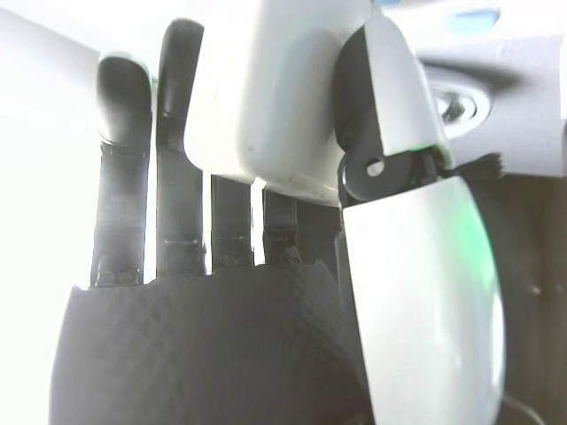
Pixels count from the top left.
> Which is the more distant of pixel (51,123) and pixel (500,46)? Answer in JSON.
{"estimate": "pixel (51,123)"}
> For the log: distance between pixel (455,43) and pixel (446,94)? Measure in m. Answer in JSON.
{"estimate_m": 0.035}
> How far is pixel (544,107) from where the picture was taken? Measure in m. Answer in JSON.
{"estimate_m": 0.219}
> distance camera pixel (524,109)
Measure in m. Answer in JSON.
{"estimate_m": 0.230}
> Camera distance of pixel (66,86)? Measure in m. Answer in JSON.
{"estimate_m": 0.289}
